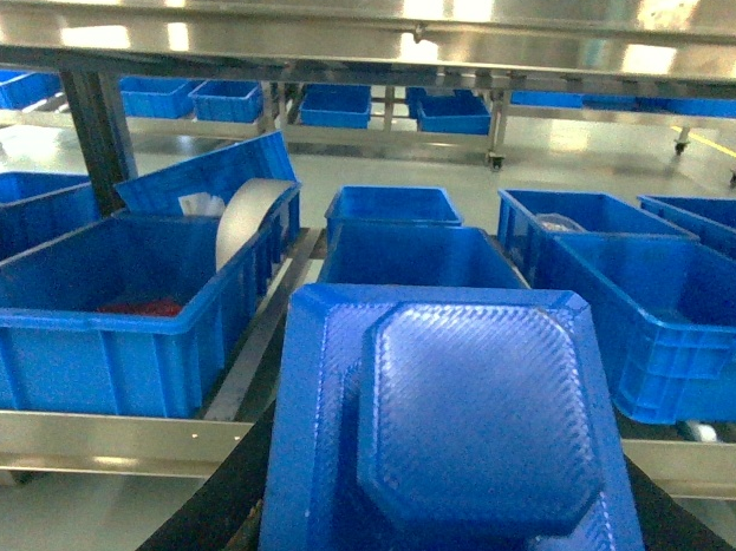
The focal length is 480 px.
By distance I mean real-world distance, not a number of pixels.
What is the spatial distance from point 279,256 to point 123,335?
62.6 cm

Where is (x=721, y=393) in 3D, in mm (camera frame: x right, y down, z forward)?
(494, 166, 646)

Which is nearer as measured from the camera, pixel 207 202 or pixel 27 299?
pixel 27 299

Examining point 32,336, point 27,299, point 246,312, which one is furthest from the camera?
point 246,312

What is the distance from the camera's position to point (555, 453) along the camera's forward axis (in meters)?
0.060

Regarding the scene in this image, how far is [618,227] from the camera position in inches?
53.27

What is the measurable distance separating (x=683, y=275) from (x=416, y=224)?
59.4 cm

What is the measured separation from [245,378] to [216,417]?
0.297ft

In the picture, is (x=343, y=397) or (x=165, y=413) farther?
(x=165, y=413)

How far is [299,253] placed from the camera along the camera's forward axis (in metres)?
1.314

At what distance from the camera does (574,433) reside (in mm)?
61

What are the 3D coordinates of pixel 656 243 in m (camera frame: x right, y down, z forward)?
(0.618, -0.069, 1.004)

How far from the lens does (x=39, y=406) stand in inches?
24.96

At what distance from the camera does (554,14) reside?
0.365 m

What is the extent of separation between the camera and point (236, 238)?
97.9 cm

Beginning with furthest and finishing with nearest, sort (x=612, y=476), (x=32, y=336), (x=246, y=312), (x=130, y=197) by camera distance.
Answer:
(x=130, y=197) → (x=246, y=312) → (x=32, y=336) → (x=612, y=476)

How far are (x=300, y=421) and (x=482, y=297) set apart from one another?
0.100ft

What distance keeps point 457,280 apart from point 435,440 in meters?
1.026

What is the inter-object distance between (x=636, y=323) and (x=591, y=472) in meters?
0.694

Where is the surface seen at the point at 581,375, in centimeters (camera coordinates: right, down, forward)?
(2.9, 1.4, 6.4)

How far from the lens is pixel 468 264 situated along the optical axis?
1058 millimetres

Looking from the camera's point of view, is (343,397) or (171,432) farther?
(171,432)

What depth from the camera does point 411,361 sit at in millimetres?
63
